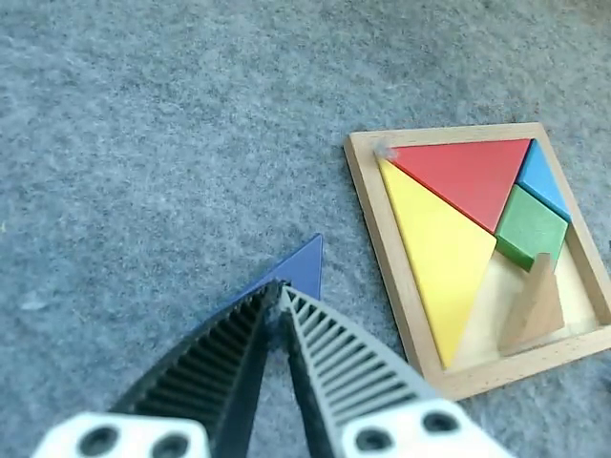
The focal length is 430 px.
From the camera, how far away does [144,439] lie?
6.9 centimetres

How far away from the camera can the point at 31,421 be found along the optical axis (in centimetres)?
12.9

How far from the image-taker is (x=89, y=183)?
0.522 ft

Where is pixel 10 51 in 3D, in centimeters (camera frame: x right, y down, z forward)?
(-11.5, -6.9, 16.7)

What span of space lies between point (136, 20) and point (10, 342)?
140 millimetres

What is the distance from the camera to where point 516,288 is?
19.3 centimetres

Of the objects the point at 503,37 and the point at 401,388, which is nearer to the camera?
the point at 401,388

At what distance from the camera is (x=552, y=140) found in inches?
9.63

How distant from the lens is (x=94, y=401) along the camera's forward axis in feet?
0.447

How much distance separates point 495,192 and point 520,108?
0.077 meters

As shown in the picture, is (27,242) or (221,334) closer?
(221,334)

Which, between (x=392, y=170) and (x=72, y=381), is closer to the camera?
(x=72, y=381)

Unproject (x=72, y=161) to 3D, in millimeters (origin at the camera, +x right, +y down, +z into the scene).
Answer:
(-86, -25, 160)

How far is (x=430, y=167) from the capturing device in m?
0.197

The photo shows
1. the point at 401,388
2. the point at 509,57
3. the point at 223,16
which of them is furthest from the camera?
the point at 509,57

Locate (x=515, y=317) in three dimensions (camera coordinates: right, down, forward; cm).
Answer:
(9.0, 3.8, 18.5)

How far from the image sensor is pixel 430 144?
0.203 meters

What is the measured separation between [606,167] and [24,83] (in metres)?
0.296

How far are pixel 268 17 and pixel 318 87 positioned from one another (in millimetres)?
44

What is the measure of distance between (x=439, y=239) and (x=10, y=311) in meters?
0.160

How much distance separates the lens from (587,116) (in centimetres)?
26.3

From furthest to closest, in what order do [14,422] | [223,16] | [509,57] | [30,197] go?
[509,57] > [223,16] > [30,197] > [14,422]

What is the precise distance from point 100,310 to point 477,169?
171mm
